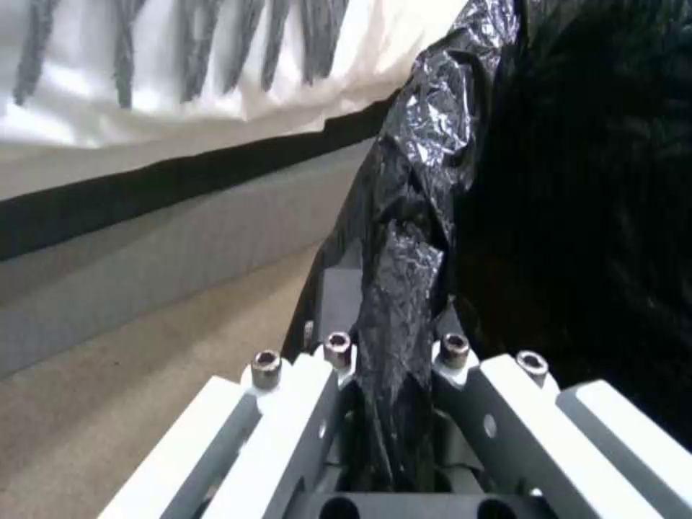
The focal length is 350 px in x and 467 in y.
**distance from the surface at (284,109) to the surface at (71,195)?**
Estimated: 25.5 cm.

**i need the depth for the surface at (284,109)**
About 47.8 cm.

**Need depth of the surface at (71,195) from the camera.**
I'd say 33.3 cm.

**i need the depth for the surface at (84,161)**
Close to 30.4 cm.

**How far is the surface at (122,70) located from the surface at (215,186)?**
Approximately 20.8 cm.

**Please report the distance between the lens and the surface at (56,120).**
Roughly 26.5 cm from the viewpoint.

